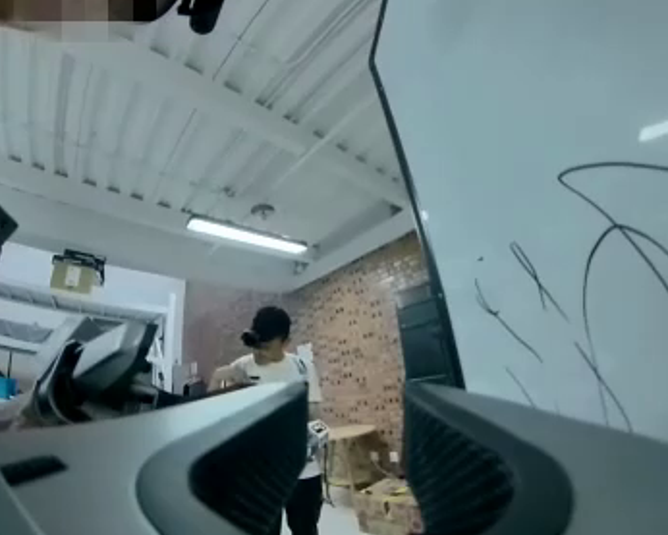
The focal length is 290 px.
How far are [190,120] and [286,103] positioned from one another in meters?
0.705

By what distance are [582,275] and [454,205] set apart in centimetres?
13.9

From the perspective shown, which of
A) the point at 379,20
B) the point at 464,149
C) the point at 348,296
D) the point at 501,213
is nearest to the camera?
the point at 501,213

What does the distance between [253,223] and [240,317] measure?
255.5cm

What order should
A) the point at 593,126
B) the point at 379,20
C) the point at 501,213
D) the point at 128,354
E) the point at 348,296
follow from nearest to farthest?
the point at 593,126 < the point at 128,354 < the point at 501,213 < the point at 379,20 < the point at 348,296

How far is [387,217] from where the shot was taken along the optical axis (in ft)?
10.211

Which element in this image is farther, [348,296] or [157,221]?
[348,296]

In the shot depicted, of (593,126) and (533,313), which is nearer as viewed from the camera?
(593,126)

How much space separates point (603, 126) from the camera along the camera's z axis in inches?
3.76

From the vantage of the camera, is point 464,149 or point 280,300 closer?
point 464,149

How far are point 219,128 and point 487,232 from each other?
86.88 inches

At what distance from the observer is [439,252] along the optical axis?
283 millimetres

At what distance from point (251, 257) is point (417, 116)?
12.061 feet

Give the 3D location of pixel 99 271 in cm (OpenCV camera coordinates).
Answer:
(-207.9, 7.7, 224.3)

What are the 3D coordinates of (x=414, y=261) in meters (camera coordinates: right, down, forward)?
(0.772, -0.049, 2.753)

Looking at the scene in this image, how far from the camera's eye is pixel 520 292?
172mm

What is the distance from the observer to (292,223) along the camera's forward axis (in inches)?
130.32

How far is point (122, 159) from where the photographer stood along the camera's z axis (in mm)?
2052

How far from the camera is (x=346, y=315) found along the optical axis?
328.1 centimetres

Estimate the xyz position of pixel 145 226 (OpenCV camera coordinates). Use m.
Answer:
(-2.047, -0.402, 2.881)

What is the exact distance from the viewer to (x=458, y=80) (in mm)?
208

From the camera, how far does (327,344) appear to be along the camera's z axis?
3432 mm

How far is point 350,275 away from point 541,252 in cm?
321.4
